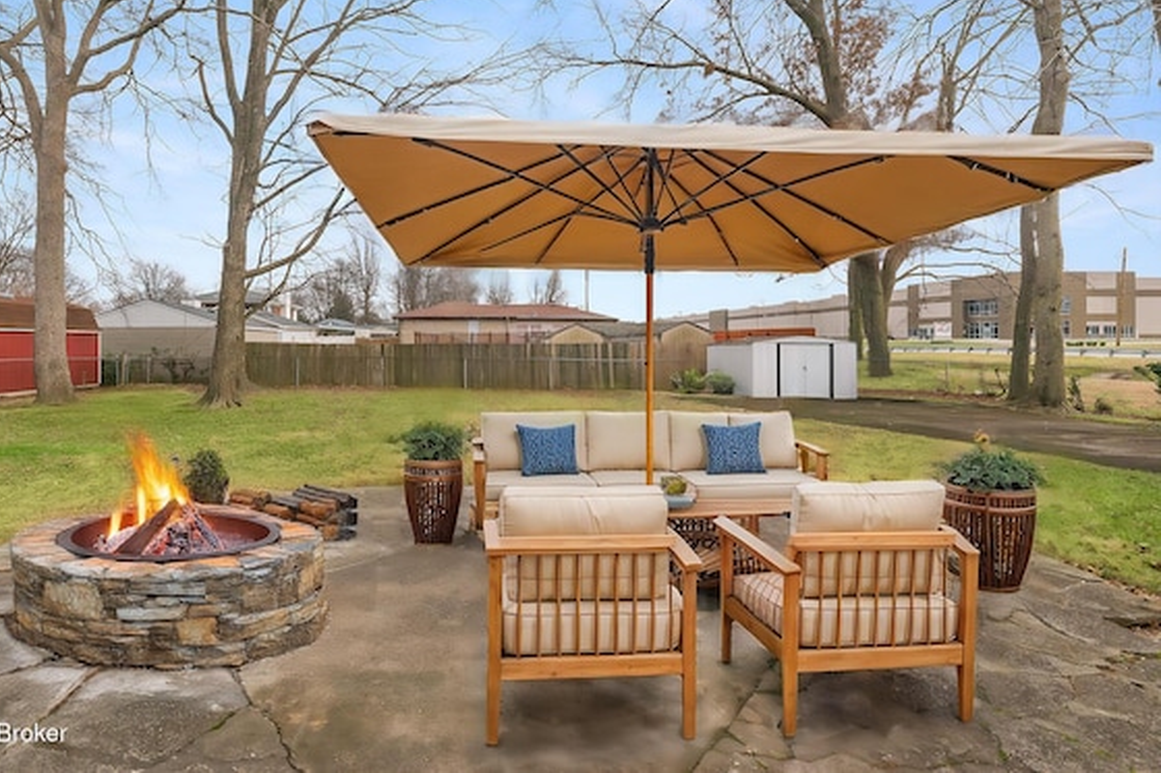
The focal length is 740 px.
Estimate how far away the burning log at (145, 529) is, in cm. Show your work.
Edges: (118, 556), (177, 500)
Real size ≈ 39.5 cm
Apparent size = √((177 − 118)² + (556 − 500)²) = 81 px
Depth = focal length × real size ÷ apparent size = 740 × 39.5 ÷ 81 = 360.9 cm
